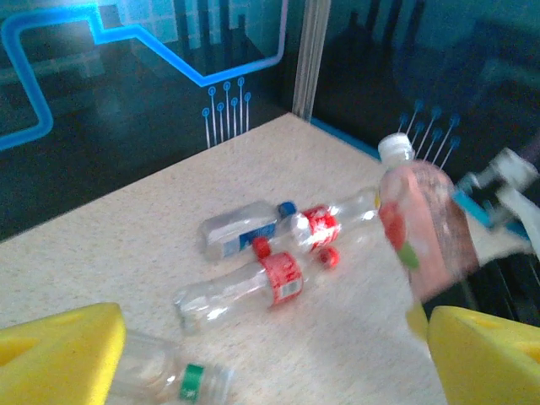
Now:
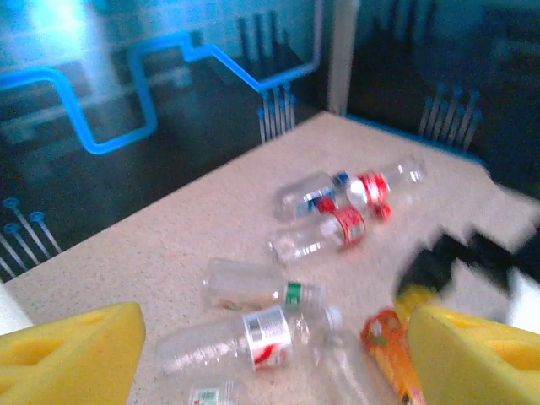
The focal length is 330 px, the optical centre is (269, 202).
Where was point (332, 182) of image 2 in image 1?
[274, 213]
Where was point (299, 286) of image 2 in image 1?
[201, 370]
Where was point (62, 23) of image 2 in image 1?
out of view
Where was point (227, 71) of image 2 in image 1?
[158, 59]
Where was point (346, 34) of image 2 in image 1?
[318, 25]
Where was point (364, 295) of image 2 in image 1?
[288, 377]
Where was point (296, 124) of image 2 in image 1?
[252, 127]
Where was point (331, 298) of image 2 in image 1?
[246, 378]
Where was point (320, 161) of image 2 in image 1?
[270, 177]
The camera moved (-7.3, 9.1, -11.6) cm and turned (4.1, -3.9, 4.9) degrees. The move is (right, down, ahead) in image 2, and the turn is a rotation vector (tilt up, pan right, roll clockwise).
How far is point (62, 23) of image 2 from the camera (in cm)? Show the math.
Same point in image 1: out of view, so can't triangulate
Estimated depth ~ 44.8 cm
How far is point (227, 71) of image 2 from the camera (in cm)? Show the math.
Same point in image 1: (158, 59)
Lens distortion: small
Corrected for the turn = (158, 59) rotated by (-4.1, 3.9, -4.9) degrees = (175, 97)
Parallax in x = 175 - 227 = -52 px
Pixels from centre = 175 - 269 = -94 px
Depth = (focal length * move right - pixels from centre * move ahead) / parallax = (330 * (-7.3) - (-94) * (-11.6)) / (-52) = (-2409 - 1090.4) / (-52) = -3499.4 / (-52) = 67.3 cm
